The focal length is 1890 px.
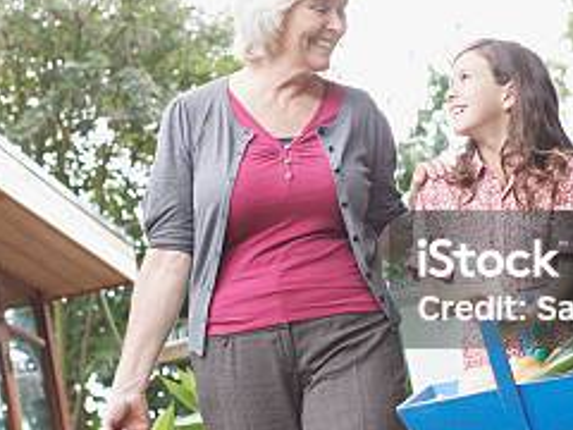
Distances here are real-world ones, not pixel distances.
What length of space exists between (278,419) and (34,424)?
7951mm

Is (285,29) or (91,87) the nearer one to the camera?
(285,29)

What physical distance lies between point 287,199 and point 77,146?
16845mm

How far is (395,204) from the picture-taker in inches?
139

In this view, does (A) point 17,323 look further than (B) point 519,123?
Yes

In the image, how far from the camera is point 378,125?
11.7 ft

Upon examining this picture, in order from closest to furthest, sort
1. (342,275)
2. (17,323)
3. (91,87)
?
(342,275), (17,323), (91,87)

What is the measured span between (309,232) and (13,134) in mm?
16358

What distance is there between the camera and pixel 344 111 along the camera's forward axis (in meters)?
3.53

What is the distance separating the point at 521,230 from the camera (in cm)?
358

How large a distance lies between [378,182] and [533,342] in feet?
1.33

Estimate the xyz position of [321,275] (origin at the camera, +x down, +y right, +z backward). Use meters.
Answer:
(0.11, 0.06, -3.34)

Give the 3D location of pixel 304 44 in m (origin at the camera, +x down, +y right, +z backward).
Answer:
(-0.31, 0.03, -3.47)

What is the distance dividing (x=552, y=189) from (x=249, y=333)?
68 centimetres

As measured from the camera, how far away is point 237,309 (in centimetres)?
335

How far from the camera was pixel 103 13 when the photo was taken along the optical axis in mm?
19951

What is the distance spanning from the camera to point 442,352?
16497 millimetres

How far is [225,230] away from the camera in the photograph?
11.1ft

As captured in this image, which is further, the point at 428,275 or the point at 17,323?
the point at 17,323

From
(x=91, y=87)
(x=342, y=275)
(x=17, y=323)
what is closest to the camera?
(x=342, y=275)

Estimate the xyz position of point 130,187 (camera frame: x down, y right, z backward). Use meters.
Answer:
(-0.30, -1.69, -20.39)

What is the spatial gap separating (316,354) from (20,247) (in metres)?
7.28

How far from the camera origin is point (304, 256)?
3.36 m
